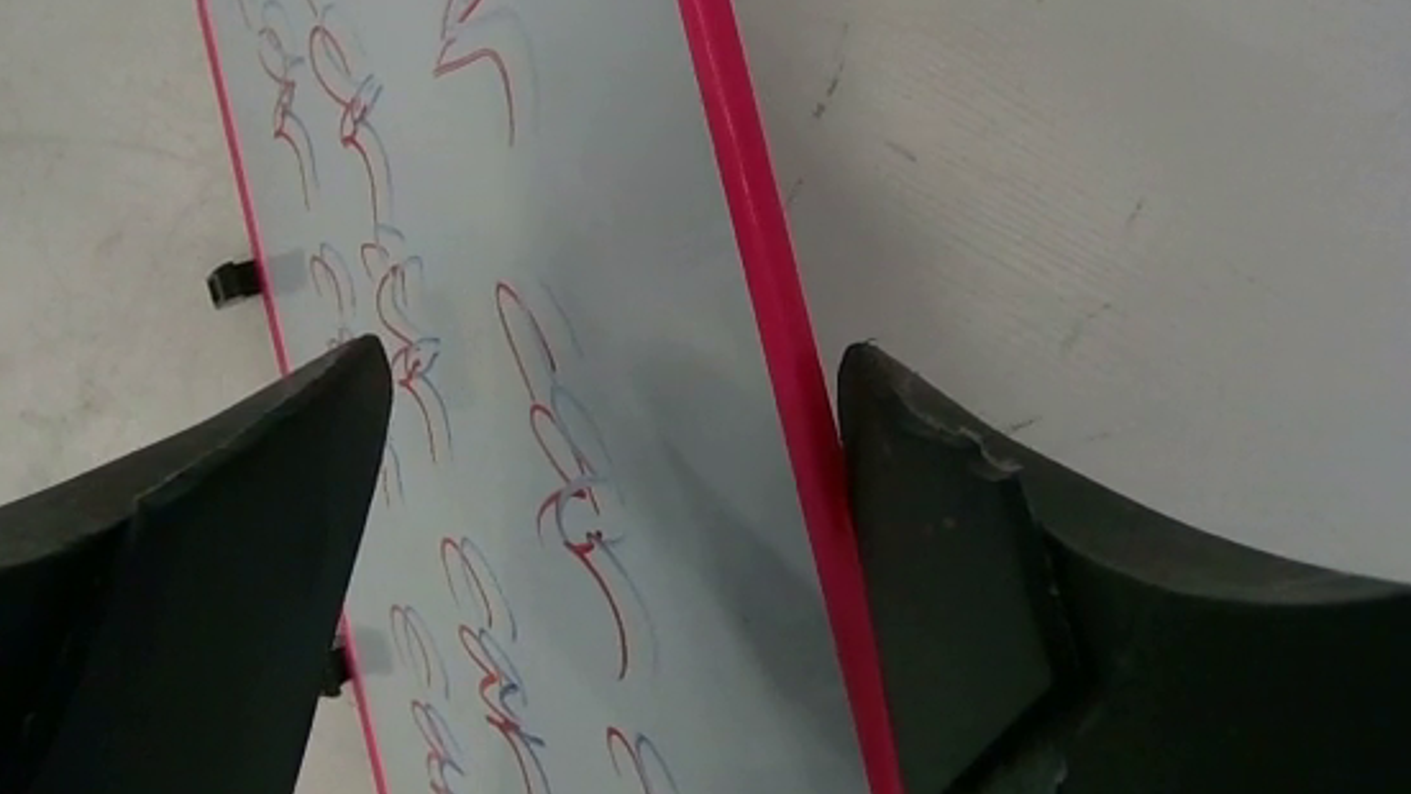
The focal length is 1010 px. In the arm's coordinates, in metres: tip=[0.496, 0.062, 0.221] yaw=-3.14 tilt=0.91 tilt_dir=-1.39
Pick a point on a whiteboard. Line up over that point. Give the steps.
Whiteboard: pixel (605, 618)
Spot straight below the gripper: (644, 349)
Offset right in the picture ~ -0.014 m
Offset up in the picture ~ -0.057 m
Picture right, in the arm's axes = (cos(yaw), sin(yaw)) = (cos(-3.14), sin(-3.14)) = (-1.000, -0.002)
Picture up, in the arm's axes = (-sin(yaw), cos(yaw)) = (0.002, -1.000)
Move = offset right * picture right + offset up * picture up = -0.014 * (-1.000, -0.002) + (-0.057) * (0.002, -1.000) = (0.014, 0.057) m
New position = tip + move = (0.496, 0.062) + (0.014, 0.057) = (0.510, 0.119) m
Distance to move = sqrt(0.014**2 + 0.057**2) = 0.059 m
Lined up before the move (within 0.02 m)? 0.059 >= 0.02, so no
